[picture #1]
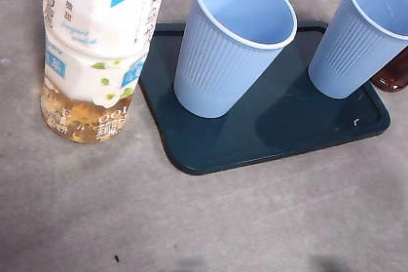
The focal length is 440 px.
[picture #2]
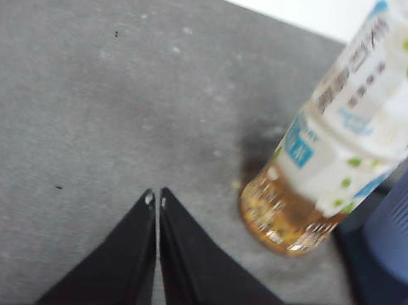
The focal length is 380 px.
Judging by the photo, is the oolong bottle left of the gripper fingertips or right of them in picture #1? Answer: left
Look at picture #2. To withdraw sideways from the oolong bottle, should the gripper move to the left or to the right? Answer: left
